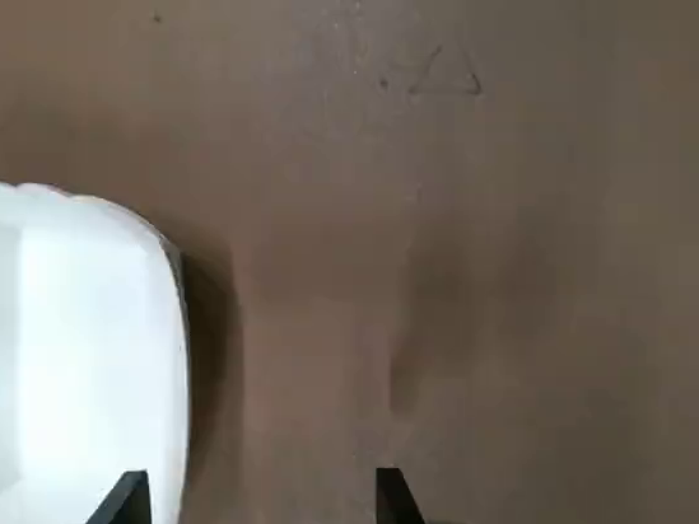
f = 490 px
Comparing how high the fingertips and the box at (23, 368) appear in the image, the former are lower.
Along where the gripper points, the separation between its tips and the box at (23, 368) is 50 mm.
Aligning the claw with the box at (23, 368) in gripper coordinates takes 103 mm to the left and 24 mm up.
